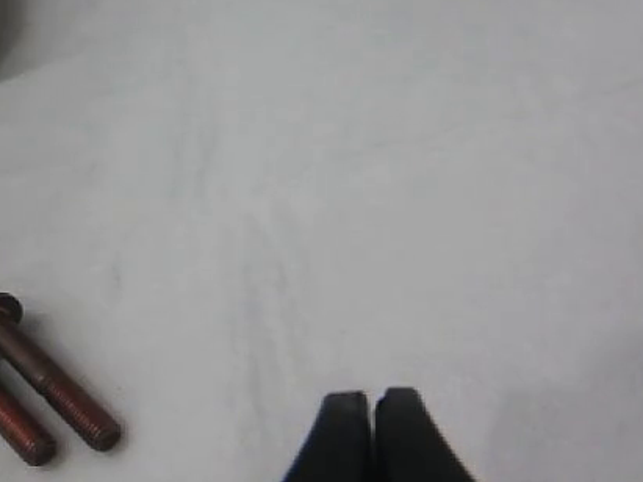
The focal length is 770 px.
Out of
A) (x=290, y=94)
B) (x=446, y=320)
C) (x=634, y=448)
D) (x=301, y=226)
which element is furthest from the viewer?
(x=290, y=94)

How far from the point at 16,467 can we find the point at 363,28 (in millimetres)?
205

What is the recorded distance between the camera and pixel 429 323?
21.9 centimetres

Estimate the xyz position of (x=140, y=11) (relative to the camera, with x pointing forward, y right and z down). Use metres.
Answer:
(0.363, -0.084, -0.107)

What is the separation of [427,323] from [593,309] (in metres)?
0.047

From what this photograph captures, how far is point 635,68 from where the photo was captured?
0.858ft

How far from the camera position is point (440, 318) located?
0.721ft

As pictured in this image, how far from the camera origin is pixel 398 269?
234 millimetres

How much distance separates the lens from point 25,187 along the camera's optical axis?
30.3 centimetres

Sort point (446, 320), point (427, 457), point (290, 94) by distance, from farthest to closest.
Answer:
point (290, 94)
point (446, 320)
point (427, 457)

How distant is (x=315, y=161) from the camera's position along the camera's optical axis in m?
0.273

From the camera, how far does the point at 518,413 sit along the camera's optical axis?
0.643 feet

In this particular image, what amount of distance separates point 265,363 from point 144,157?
0.366 ft

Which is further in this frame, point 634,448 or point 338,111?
point 338,111

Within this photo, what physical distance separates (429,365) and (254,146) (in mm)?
117

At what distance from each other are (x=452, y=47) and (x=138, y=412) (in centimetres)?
17.6

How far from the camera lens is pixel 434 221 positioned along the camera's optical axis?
24.2cm

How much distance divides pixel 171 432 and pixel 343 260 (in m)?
0.073

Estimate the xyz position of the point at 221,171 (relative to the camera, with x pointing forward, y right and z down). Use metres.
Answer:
(0.282, -0.037, -0.026)

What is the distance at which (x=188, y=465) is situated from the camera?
0.212 meters

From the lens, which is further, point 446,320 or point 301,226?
point 301,226

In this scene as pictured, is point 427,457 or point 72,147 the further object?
point 72,147

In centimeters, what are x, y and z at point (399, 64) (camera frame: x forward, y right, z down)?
(29.5, 3.1, -6.9)
